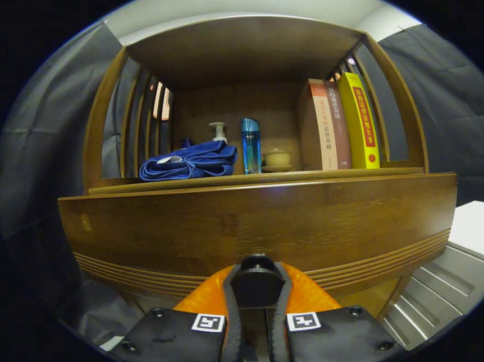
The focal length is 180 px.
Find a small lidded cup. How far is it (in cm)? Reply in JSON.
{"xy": [277, 157], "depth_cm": 51.8}
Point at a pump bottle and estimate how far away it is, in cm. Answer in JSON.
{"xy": [218, 132], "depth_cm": 57.0}
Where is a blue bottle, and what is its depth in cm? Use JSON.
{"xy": [251, 144], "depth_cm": 54.9}
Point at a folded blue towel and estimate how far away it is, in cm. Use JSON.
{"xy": [188, 162], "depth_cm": 33.7}
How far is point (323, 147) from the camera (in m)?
0.419
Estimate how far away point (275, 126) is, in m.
0.595
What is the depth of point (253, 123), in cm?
53.5
